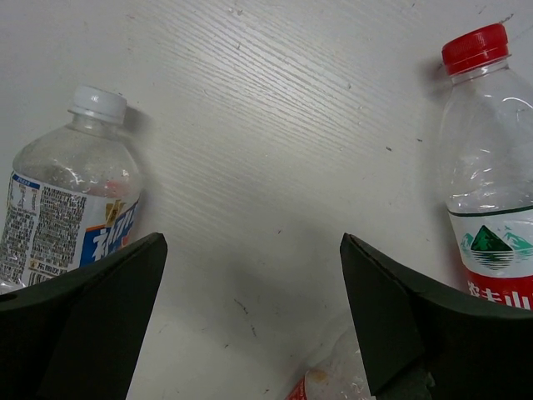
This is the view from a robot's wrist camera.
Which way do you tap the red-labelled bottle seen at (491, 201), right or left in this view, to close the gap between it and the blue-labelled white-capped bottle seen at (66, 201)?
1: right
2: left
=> 2
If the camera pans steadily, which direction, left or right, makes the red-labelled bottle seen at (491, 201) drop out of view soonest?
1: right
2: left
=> 2
